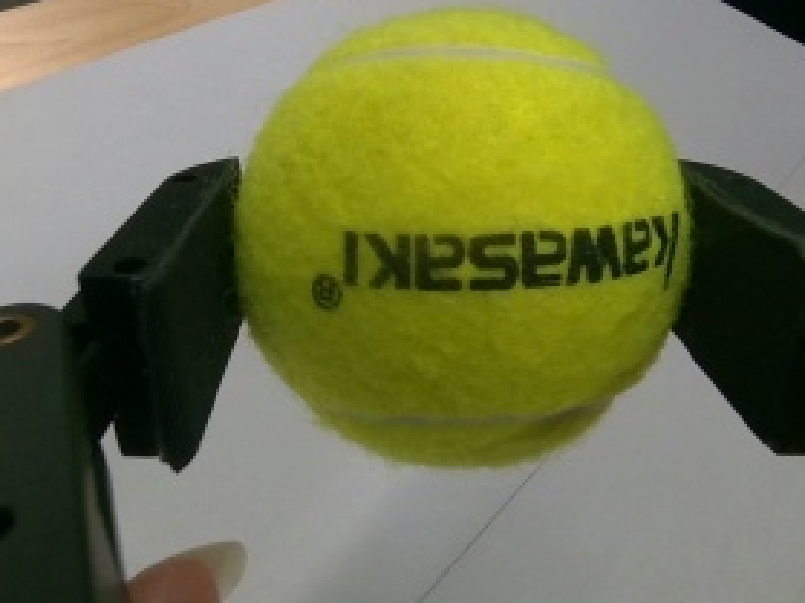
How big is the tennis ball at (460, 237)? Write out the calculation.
Physical size ~ 5.3 cm
Edge pixels: (300, 398), (616, 81)
Size in pixels = sqrt((616 - 300)**2 + (398 - 81)**2) = 448 px
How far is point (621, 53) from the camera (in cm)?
42.5
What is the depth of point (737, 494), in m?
0.24
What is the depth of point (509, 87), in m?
0.07
